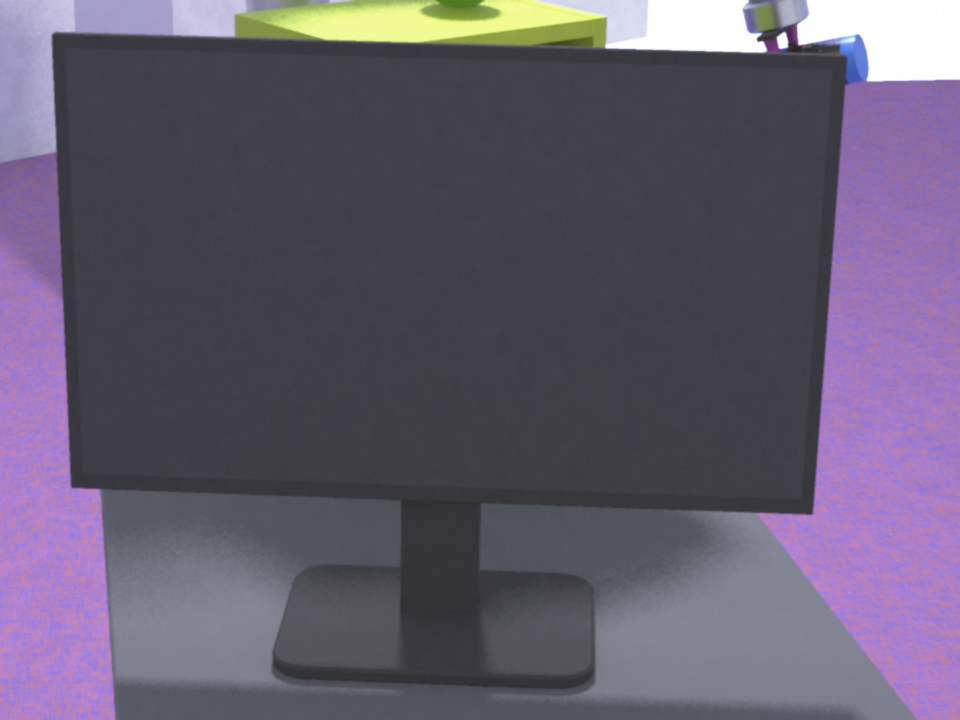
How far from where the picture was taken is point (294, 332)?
4.898 feet

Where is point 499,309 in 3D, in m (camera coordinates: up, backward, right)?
(0.034, -1.481, 0.013)

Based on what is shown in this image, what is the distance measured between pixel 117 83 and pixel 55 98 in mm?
43

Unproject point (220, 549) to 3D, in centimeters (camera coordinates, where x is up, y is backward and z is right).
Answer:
(-14.5, -168.9, -19.8)

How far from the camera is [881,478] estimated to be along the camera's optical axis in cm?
375.8

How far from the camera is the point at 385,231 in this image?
57.76 inches

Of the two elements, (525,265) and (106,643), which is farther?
(106,643)

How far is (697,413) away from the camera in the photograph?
4.918ft

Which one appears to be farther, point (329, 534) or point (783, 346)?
point (329, 534)

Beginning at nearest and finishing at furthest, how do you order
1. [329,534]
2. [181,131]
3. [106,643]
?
[181,131], [329,534], [106,643]

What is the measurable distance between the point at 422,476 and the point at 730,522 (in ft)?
1.115

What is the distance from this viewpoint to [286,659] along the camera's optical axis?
1495 millimetres

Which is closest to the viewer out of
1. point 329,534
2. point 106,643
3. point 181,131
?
point 181,131

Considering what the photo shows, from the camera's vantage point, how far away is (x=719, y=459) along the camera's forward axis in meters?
1.509

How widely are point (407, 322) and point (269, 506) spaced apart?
0.340 meters

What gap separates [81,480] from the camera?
5.039ft

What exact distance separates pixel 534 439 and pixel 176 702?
29.8 centimetres

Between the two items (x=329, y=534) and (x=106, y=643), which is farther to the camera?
(x=106, y=643)

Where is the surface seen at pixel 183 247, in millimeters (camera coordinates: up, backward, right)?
(75, -1477, -198)

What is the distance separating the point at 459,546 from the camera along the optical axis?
1550 millimetres

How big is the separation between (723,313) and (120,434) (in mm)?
421

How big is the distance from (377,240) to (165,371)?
174mm

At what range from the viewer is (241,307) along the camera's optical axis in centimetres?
148.9
